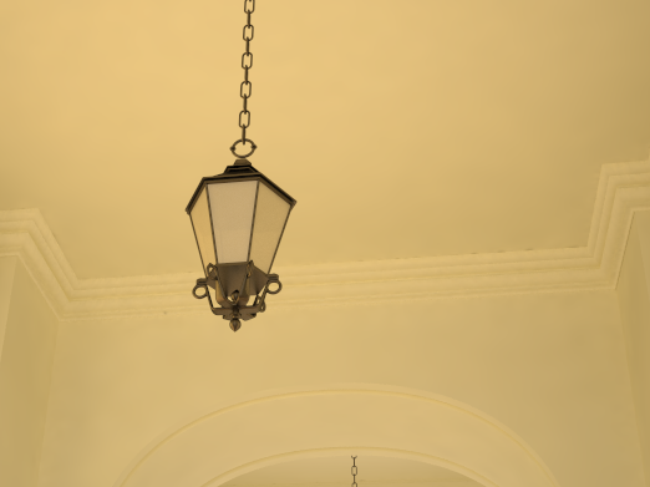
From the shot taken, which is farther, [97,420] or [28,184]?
[97,420]

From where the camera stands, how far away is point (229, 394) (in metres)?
8.40

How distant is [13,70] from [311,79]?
189 cm

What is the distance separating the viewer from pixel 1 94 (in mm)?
7099

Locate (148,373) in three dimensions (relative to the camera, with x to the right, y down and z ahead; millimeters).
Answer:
(-1406, 1032, 8583)

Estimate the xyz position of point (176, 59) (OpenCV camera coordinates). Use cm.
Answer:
(-93, -113, 687)

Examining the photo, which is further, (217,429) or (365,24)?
(217,429)

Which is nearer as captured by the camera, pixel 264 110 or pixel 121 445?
pixel 264 110

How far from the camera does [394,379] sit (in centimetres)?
832

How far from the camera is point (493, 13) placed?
6.60 metres

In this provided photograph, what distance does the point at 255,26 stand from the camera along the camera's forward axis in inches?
262

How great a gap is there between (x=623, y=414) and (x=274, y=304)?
2787 millimetres

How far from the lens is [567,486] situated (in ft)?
25.3

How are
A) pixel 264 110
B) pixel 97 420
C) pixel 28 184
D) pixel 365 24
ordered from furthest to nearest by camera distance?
1. pixel 97 420
2. pixel 28 184
3. pixel 264 110
4. pixel 365 24

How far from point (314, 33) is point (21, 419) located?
3.58 metres

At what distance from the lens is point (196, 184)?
7899mm

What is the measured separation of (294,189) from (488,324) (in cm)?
188

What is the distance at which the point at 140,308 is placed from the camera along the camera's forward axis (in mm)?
8856

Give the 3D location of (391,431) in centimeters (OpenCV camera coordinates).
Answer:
(55, 156, 901)

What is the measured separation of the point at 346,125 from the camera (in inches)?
291

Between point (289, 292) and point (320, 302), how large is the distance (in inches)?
10.3

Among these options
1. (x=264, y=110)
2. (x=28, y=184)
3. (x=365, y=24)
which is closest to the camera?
(x=365, y=24)

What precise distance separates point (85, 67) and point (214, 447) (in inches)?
137
